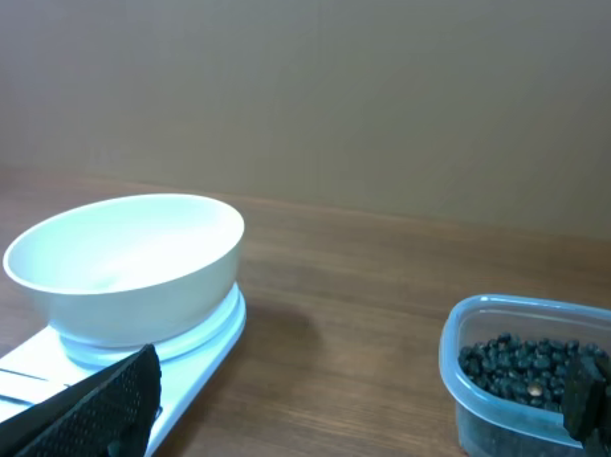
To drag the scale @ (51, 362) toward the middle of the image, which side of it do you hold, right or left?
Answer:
Right.
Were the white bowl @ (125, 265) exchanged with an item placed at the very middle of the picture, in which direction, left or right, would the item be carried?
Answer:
Left.
